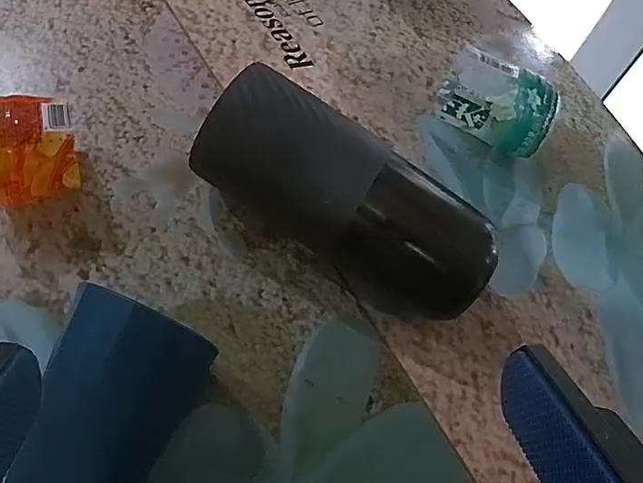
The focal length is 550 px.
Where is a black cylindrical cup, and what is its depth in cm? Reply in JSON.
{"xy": [346, 192], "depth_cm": 28.2}
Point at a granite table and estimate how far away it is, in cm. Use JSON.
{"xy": [148, 43], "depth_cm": 40.7}
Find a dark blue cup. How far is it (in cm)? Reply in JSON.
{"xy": [103, 422], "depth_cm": 21.3}
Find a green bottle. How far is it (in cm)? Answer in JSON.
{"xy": [499, 115], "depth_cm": 36.0}
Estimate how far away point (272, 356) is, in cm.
30.2
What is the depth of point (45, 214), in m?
0.32
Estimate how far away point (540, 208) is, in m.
0.38
